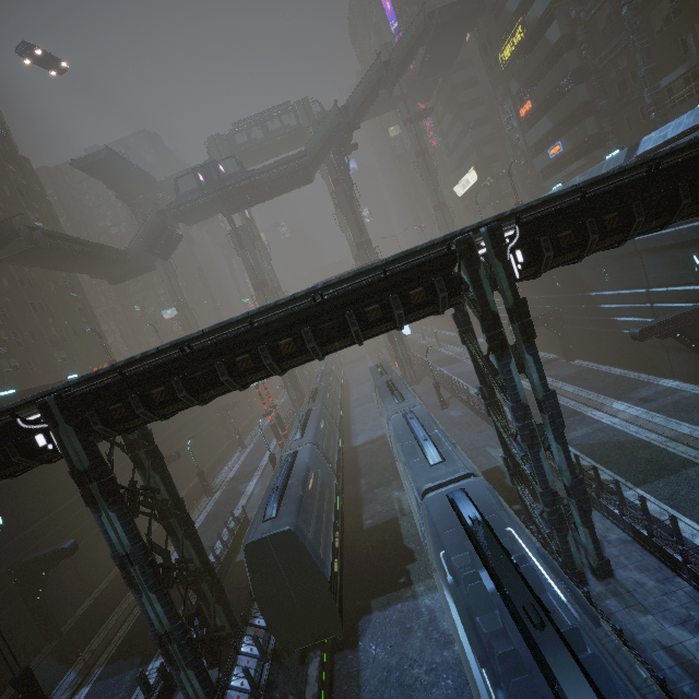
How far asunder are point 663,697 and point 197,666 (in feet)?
42.7

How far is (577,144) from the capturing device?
113ft

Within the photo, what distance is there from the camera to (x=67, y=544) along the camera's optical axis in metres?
18.8

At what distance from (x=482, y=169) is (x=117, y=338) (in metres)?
82.3

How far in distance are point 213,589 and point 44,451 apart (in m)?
8.20

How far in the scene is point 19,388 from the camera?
35.0 meters

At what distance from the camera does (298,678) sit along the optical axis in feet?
42.8

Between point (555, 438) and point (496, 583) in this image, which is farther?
point (555, 438)

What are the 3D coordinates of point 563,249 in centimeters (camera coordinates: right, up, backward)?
(617, 289, -1010)

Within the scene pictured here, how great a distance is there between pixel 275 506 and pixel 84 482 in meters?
6.44

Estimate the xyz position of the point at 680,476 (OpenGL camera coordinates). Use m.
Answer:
(13.60, -5.22, -14.34)

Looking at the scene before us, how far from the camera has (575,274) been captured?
2689 cm

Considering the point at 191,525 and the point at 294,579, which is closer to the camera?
the point at 294,579

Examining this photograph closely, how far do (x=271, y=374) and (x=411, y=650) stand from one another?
11.4m

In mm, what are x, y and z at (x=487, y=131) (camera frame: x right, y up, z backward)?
(22273, 35127, -56344)

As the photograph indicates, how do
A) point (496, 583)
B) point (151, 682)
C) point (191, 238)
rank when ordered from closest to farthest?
point (496, 583) < point (151, 682) < point (191, 238)

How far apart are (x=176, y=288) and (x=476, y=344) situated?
2300 inches

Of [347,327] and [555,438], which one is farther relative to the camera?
[555,438]

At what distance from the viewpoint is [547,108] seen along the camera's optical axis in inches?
1437

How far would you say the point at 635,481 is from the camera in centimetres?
1502

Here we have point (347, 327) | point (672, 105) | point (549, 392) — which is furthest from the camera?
point (672, 105)

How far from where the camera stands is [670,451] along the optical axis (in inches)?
627

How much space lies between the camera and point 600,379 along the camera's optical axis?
2527 centimetres
